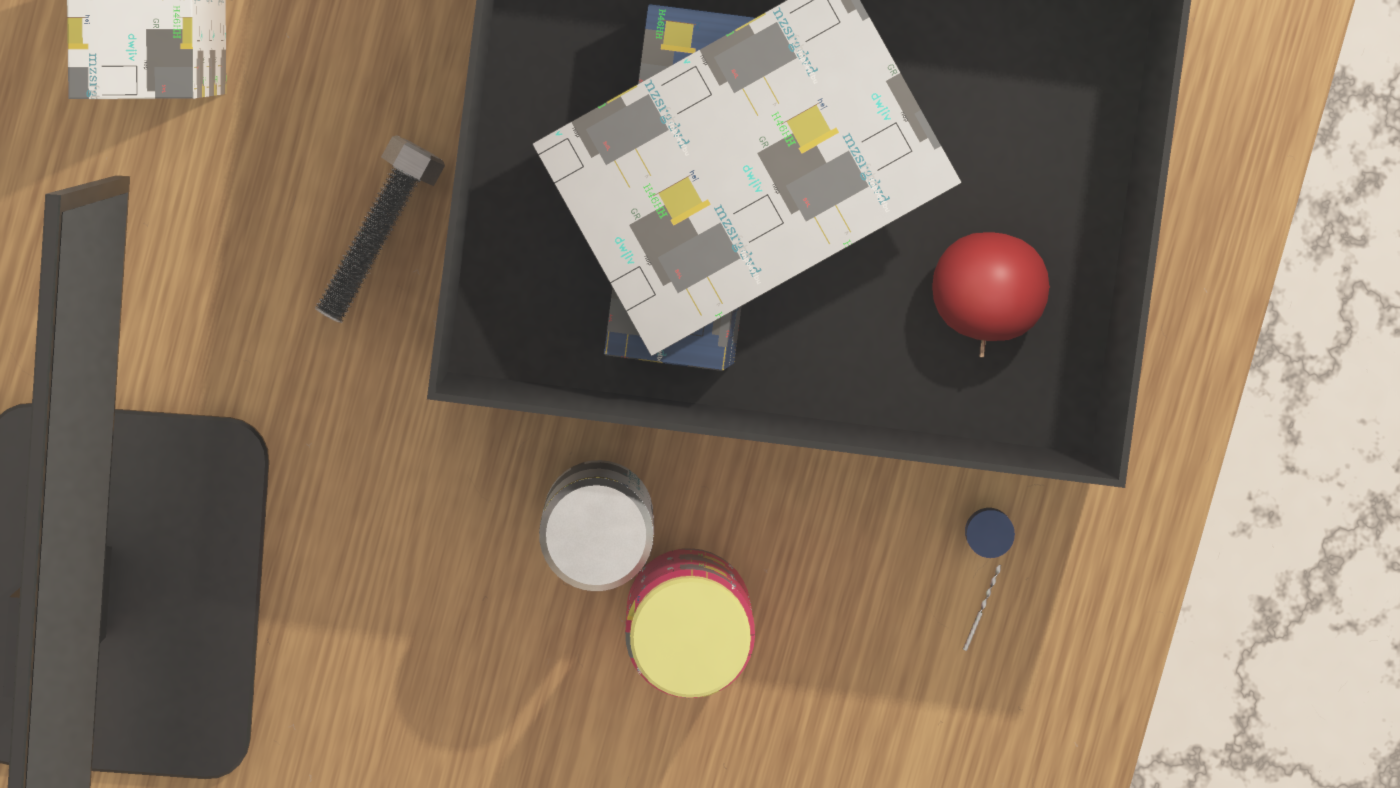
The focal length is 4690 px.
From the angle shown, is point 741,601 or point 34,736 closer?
point 34,736

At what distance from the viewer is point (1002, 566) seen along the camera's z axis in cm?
283.9

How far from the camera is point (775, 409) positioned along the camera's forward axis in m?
2.828

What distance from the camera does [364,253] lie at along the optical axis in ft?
9.180

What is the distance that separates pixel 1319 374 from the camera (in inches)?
142.84

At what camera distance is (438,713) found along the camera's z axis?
284.3 centimetres

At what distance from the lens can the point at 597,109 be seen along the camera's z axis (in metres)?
2.720

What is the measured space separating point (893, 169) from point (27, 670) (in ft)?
2.039

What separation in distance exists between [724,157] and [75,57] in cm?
38.2

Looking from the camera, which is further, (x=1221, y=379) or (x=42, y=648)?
(x=1221, y=379)

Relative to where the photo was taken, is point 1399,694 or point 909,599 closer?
point 909,599

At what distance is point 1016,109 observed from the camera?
2.815 metres

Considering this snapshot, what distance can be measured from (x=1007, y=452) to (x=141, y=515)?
522 mm

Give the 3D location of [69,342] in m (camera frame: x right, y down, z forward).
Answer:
(-0.330, -0.027, 2.451)

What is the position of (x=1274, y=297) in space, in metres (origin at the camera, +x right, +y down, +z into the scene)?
(0.444, -0.075, 3.623)

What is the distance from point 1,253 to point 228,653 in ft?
0.908

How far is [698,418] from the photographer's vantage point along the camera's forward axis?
271.6 cm
